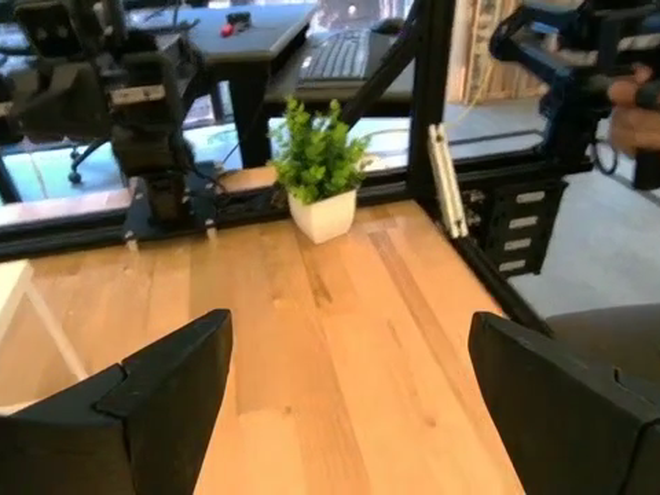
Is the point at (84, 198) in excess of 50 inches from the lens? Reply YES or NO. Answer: NO
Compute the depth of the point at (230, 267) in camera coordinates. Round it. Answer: About 56 centimeters from the camera.
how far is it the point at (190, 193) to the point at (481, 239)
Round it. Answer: About 47 centimeters.
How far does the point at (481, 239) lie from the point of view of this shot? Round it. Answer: The depth is 75 centimeters.
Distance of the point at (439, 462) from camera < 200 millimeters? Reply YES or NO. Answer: NO
